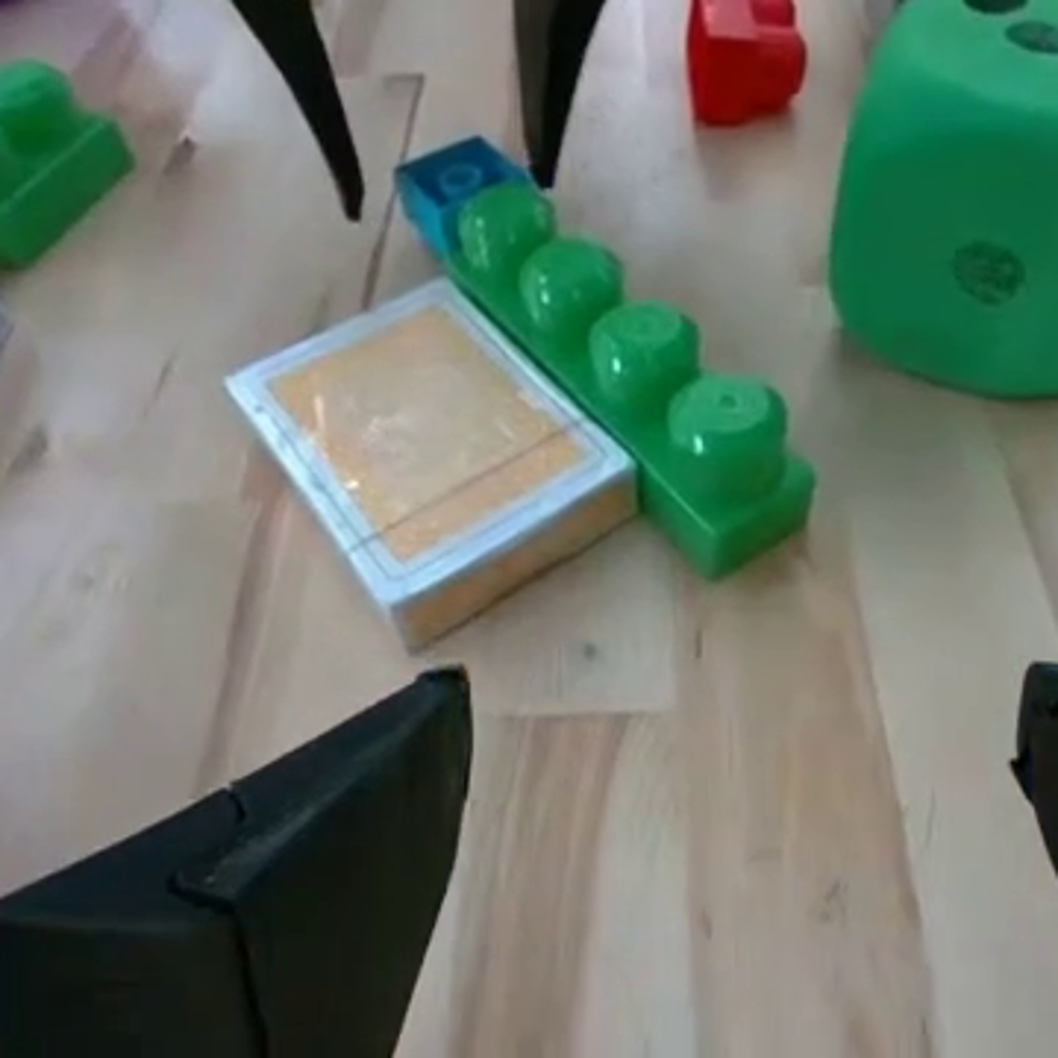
Input: To grasp the orange picture card, what opening width is needed, in cm? Reply in plain English.
Output: Side to side, the width of the orange picture card is about 6.3 centimeters.
Input: Depth reading at the orange picture card, in cm? Reply in plain English.
Output: The camera's distance to the orange picture card comes out to 22.1 centimeters.
Input: Where along the depth axis is the long green brick at (700, 421), counting from the camera, in cm? Reply in plain English.
Output: The long green brick at (700, 421) lies at roughly 20.5 centimeters from the camera.
